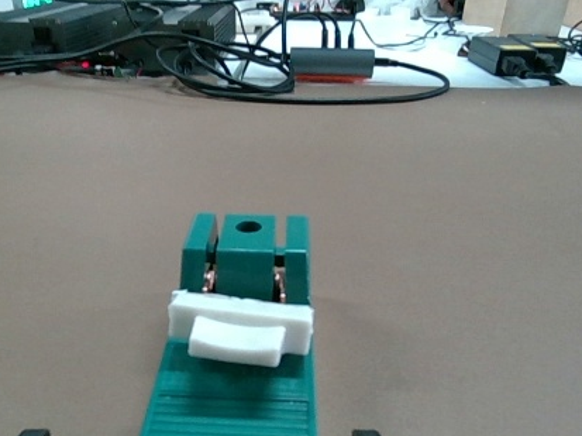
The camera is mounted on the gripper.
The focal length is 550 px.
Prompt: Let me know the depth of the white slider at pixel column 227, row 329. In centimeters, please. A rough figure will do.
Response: Roughly 14 cm

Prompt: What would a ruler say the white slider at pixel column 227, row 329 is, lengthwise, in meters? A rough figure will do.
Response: Roughly 0.04 m

